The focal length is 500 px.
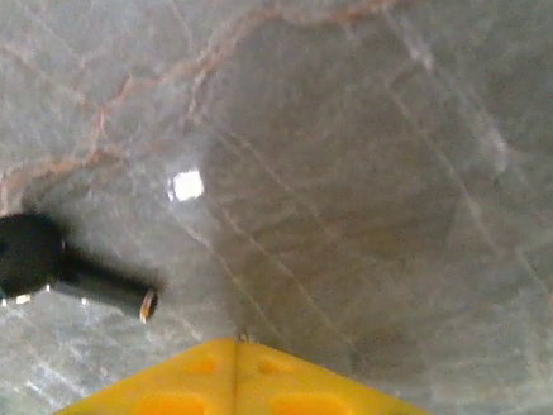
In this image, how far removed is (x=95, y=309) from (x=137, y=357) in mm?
15

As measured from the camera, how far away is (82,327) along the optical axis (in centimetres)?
10.4

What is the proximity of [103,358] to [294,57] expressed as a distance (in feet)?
0.274

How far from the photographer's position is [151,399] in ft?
0.232

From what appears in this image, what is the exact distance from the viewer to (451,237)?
0.069m

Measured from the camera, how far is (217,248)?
0.263ft

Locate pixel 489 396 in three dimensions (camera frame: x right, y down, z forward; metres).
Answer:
(0.035, 0.032, 0.087)

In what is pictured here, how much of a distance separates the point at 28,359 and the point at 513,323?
0.106m

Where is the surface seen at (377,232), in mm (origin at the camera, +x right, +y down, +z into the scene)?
(14, 3, 71)

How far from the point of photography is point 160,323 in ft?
0.316

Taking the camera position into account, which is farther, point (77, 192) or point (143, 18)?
point (77, 192)

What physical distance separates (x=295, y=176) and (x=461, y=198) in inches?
0.84

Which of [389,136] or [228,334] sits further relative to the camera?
[228,334]

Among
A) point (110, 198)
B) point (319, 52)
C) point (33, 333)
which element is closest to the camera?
point (319, 52)

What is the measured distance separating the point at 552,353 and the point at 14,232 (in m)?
0.086

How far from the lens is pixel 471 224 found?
67 millimetres

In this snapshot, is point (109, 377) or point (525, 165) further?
point (109, 377)

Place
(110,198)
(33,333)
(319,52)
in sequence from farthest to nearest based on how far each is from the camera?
(33,333) > (110,198) > (319,52)

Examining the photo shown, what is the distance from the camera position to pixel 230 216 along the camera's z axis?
0.247 feet

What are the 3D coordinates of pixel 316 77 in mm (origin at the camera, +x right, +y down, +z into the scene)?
(5, -16, 59)

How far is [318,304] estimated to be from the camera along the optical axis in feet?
0.272

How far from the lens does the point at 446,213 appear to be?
0.067m

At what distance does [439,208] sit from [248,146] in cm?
2.6
